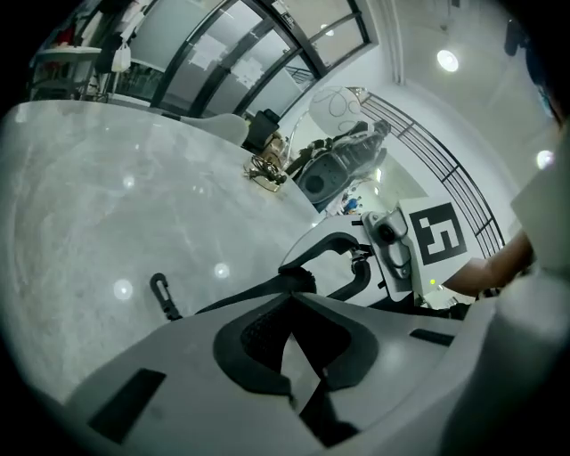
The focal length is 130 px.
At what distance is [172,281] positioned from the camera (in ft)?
0.35

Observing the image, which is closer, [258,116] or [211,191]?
[211,191]

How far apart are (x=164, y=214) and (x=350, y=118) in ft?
1.33

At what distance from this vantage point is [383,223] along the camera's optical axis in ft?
0.38

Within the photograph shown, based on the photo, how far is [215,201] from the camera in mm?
218

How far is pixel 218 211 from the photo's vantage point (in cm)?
21.1

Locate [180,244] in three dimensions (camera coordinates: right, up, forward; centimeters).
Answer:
(-12.8, -2.0, 13.5)

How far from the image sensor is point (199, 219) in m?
0.18

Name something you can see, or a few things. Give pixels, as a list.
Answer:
- clip (160, 295)

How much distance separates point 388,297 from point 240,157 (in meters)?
0.52

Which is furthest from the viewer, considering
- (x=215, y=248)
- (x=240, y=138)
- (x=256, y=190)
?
(x=240, y=138)

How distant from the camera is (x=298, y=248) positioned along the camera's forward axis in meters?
0.15

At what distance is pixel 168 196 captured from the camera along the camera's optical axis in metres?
0.15

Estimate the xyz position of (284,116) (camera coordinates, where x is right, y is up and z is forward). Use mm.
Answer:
(-87, 2688, 2709)

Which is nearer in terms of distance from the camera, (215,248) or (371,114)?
(215,248)

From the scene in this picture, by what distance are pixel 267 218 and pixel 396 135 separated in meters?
4.05

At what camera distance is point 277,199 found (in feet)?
1.33

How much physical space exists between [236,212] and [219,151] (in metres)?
0.24
